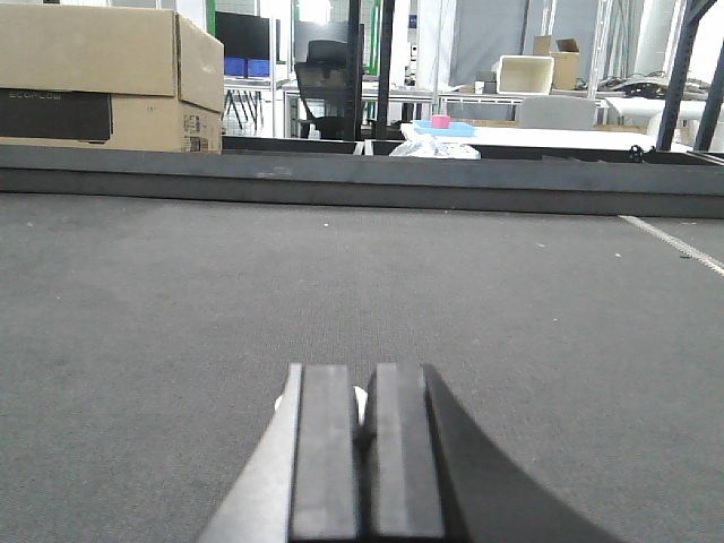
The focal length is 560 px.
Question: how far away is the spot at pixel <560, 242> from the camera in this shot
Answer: 31.0 inches

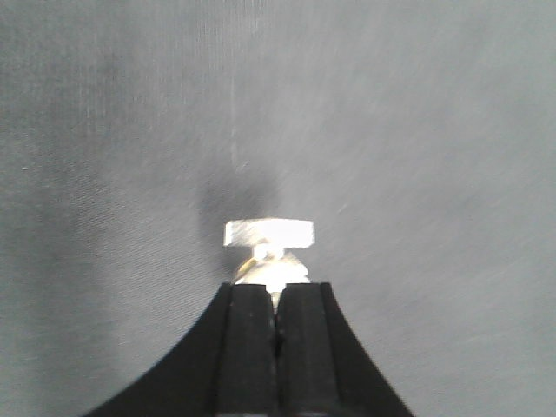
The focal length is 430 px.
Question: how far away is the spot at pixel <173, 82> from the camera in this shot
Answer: 9.5 inches

